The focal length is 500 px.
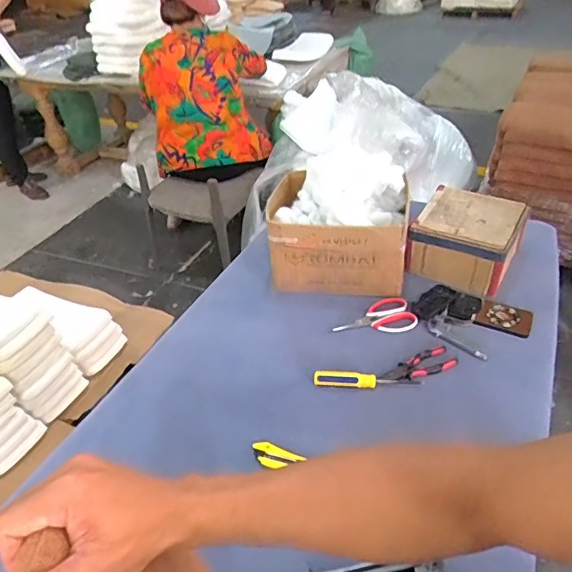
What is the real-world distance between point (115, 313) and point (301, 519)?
2.018 m

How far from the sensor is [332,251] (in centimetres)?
107.0

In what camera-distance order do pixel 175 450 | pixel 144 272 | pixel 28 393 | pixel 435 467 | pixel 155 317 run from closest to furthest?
pixel 435 467
pixel 175 450
pixel 28 393
pixel 155 317
pixel 144 272

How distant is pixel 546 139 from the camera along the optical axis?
1769 mm

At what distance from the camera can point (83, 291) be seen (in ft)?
7.376

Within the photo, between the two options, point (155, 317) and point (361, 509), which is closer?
point (361, 509)

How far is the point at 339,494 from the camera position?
1.177 ft

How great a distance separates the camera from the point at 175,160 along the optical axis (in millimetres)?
2338

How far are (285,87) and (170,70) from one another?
634 mm

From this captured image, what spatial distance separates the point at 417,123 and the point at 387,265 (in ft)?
5.557

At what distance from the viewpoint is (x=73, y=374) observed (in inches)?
69.77

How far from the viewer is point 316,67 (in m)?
2.688

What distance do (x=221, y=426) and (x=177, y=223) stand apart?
2.134 metres

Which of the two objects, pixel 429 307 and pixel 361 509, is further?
pixel 429 307

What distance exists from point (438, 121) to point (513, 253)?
147.7 cm

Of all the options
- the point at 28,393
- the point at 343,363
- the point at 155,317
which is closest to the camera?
the point at 343,363

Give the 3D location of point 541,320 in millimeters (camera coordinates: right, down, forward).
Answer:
(529, 71, 1036)

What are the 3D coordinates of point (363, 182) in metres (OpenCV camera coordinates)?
(0.179, -0.238, 1.152)

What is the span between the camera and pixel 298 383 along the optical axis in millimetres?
977

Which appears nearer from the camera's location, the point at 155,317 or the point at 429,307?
the point at 429,307

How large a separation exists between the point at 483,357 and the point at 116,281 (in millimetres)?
2018

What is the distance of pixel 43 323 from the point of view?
163.0 centimetres

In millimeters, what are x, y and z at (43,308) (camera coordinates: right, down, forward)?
(-806, 74, 1658)
